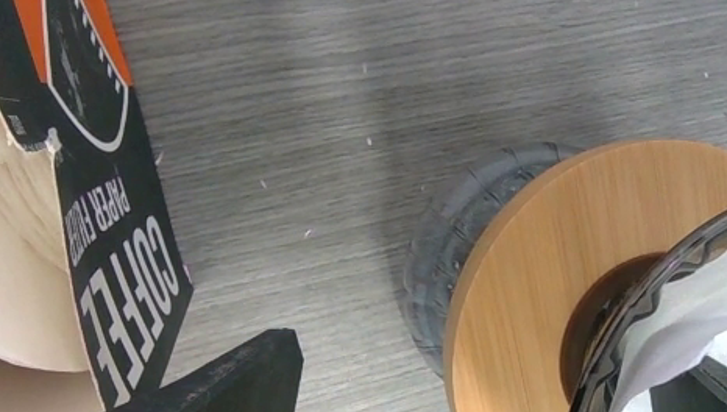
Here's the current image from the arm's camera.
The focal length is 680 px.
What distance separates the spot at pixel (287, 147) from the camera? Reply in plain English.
From the lens, the spot at pixel (287, 147) is about 26.5 cm away.
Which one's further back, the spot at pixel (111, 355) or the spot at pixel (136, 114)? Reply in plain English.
Between the spot at pixel (111, 355) and the spot at pixel (136, 114), the one lying at greater depth is the spot at pixel (136, 114).
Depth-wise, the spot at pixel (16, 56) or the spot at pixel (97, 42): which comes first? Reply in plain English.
Between the spot at pixel (16, 56) and the spot at pixel (97, 42), the one that comes first in depth is the spot at pixel (16, 56).
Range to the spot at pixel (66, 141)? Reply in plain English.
The distance from the camera to the spot at pixel (66, 141) is 17.1 cm.
